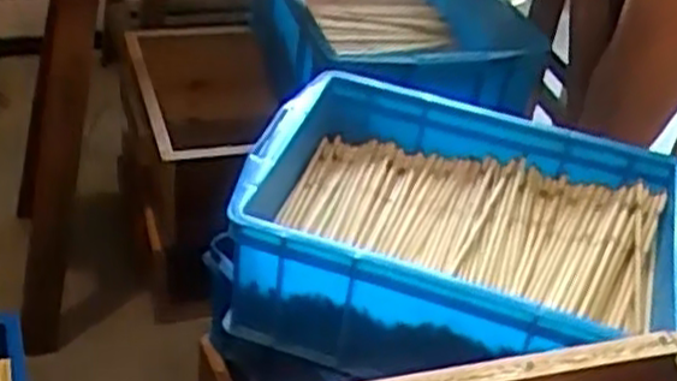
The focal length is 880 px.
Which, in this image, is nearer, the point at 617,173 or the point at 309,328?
the point at 309,328

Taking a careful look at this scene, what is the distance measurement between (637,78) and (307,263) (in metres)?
0.588

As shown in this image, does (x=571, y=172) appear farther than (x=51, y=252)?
No

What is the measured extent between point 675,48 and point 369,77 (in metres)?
0.417

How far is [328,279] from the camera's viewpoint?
77.5cm

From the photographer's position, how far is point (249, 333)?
33.49 inches

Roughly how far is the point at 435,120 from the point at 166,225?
408 mm

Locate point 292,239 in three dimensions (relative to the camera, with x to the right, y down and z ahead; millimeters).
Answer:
(-39, 42, 755)

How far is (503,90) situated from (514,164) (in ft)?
0.602

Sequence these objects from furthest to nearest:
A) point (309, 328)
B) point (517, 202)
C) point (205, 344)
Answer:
point (205, 344), point (517, 202), point (309, 328)

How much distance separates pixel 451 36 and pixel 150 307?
0.595 metres

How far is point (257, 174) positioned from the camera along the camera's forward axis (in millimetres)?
817

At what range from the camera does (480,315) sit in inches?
29.80

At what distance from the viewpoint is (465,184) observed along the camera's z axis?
93.7 centimetres

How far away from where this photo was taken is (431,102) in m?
0.958

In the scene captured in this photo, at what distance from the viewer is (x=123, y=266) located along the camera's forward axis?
4.154 ft

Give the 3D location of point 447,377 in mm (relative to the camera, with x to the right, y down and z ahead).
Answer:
(63, 109, 509)

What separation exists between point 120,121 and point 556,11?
2.153 ft

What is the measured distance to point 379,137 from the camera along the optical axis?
38.82 inches

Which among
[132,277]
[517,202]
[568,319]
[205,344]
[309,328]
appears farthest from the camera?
[132,277]

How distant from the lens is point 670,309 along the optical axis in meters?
0.769

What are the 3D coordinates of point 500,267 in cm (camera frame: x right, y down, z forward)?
(16.0, 7.6, 87.1)

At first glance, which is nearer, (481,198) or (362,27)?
(481,198)
